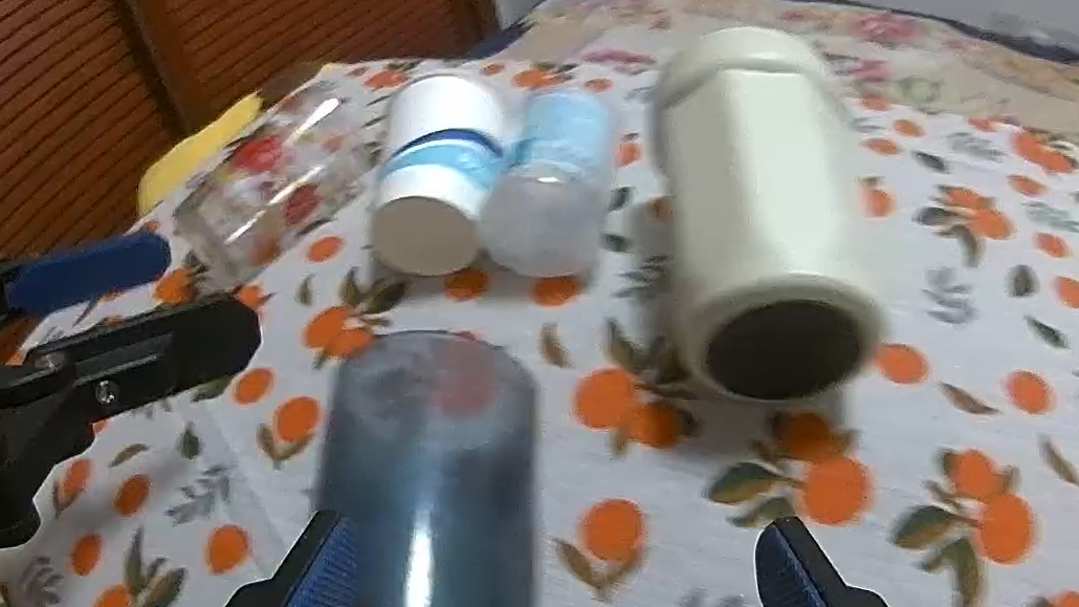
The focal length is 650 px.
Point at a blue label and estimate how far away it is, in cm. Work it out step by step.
Pixel: (566, 126)
Endpoints: (522, 126), (611, 137)
Span in the image = sqrt((611 - 522)^2 + (137 - 126)^2) = 90 px
True span: about 4.0 cm
Distance from the camera = focal length * true span / span in the image = 650 * 4.0 / 90 = 28.9 cm
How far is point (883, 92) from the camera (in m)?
0.882
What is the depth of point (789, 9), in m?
1.145
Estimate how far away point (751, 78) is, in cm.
22.3
